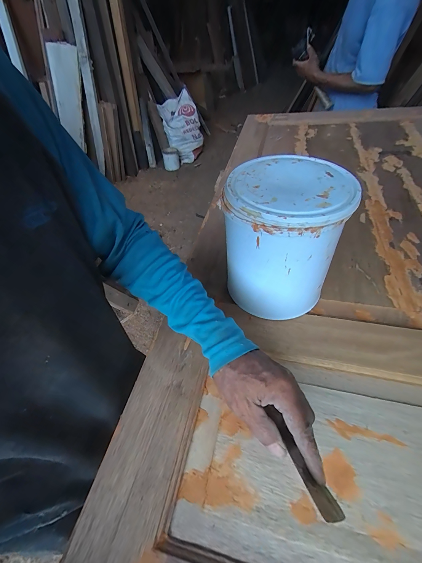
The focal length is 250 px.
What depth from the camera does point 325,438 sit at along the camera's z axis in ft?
1.05

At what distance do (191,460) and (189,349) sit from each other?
0.15 metres

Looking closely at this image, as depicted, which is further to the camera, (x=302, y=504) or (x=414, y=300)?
(x=414, y=300)

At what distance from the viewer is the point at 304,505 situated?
10.96 inches

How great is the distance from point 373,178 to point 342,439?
2.266ft

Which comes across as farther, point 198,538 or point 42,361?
point 198,538

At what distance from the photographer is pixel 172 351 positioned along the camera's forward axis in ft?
1.34

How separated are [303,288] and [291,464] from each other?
22.9 centimetres

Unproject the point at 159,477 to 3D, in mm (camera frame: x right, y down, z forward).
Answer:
(-63, 240, 303)

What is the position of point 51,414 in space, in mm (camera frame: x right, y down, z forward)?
(-163, 135, 252)

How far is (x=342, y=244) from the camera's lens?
55.2 centimetres

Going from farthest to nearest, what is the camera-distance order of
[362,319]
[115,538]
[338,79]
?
[338,79]
[362,319]
[115,538]

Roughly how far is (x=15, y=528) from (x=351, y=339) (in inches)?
20.87

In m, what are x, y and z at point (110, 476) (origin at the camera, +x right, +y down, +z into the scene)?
(-0.126, 0.245, 0.310)

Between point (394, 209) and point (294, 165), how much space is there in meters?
0.43

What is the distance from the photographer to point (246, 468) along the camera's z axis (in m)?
0.30

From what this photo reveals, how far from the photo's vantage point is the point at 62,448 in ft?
0.91

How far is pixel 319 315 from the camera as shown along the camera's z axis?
0.43 metres

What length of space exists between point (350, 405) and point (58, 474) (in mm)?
393

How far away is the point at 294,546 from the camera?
0.861ft

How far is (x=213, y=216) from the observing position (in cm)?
67.6

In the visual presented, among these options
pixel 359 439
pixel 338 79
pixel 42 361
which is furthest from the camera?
pixel 338 79
